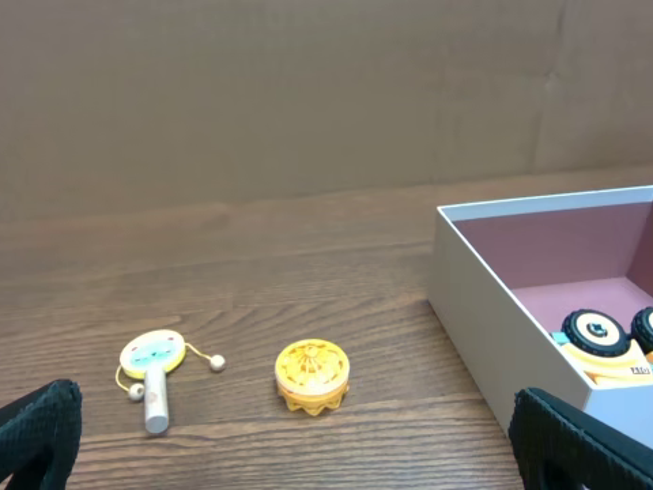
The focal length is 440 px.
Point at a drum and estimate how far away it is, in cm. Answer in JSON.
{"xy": [151, 360], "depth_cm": 33.6}
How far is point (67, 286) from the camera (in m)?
0.46
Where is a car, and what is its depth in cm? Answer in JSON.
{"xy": [631, 342], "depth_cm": 24.7}
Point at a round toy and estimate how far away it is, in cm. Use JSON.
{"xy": [312, 374], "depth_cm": 29.8}
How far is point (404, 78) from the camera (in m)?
0.56
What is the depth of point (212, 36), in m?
0.52
